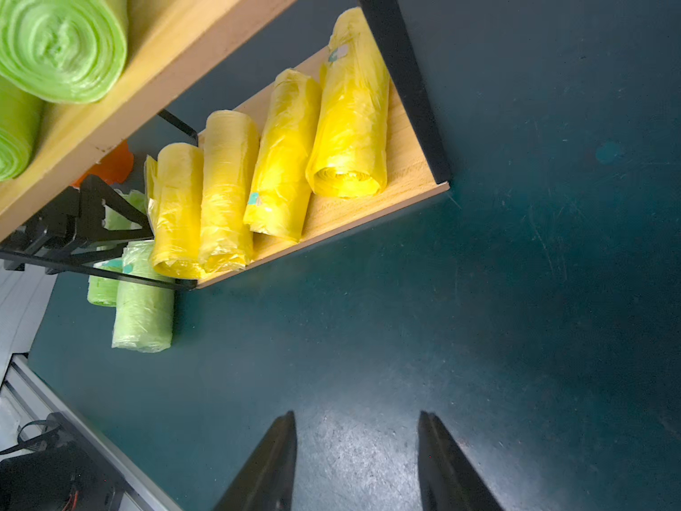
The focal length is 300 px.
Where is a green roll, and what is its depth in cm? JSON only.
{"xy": [53, 43], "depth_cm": 11.7}
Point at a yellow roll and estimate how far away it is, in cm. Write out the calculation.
Location: (345, 172)
Edges: (321, 102), (388, 104)
Apparent span = √((388 - 321)² + (104 - 102)²) = 67 px
Physical span ≈ 5.4 cm
Depth = focal length × physical span / apparent span = 300 × 5.4 / 67 = 24.2 cm
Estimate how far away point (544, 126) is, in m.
0.219
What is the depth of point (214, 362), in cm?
31.1
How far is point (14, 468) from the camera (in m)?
0.313
